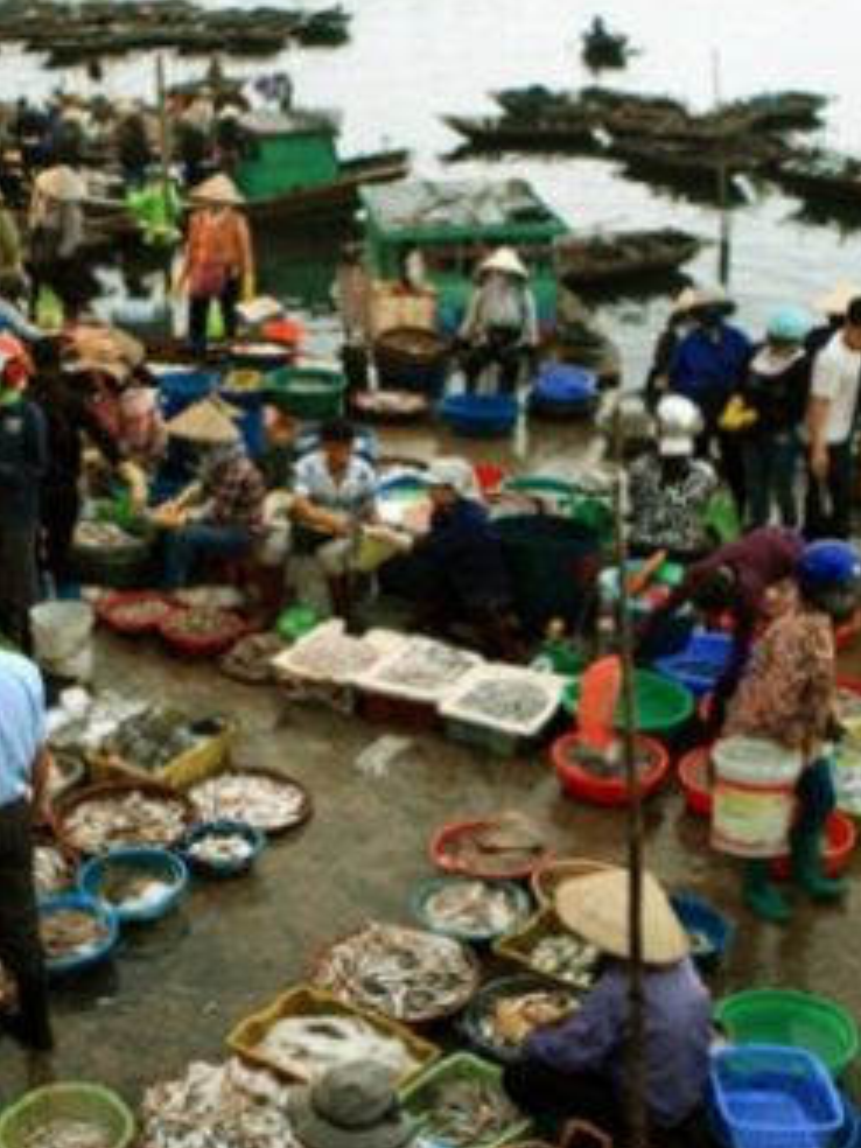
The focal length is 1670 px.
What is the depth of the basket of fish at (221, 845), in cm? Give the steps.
Edge pixels: (177, 849), (264, 849)
True size ≈ 37.5 cm
Size in pixels = 264 - 177 = 87 px
Distance from the camera = focal length * true size / size in pixels = 1670 * 37.5 / 87 = 719.8 cm
